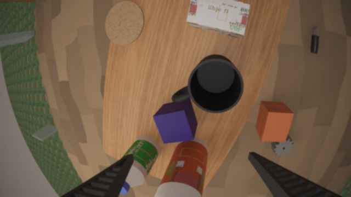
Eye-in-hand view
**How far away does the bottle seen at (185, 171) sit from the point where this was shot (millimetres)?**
218 millimeters, roughly.

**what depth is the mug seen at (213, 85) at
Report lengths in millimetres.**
257 millimeters or so.

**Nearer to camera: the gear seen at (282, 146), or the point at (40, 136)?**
The gear seen at (282, 146), I think.

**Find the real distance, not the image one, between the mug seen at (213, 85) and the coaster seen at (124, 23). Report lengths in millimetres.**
197 millimeters or so.

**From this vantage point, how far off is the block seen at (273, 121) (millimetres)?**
206 millimeters, roughly.

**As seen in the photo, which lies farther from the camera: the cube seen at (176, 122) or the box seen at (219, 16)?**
The cube, I'd say.

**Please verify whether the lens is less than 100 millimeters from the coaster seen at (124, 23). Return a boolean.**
False

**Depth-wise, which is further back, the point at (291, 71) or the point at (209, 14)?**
That's the point at (291, 71).

